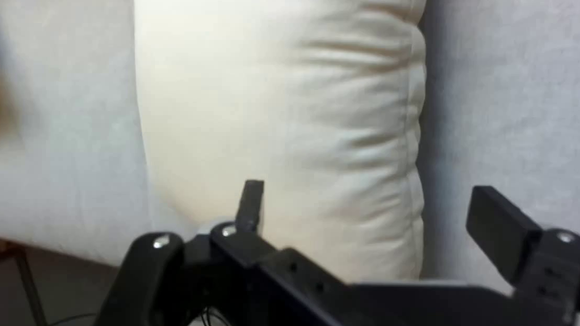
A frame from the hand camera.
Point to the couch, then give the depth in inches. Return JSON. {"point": [64, 156], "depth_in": 21}
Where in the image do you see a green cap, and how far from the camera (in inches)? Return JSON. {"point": null, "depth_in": null}
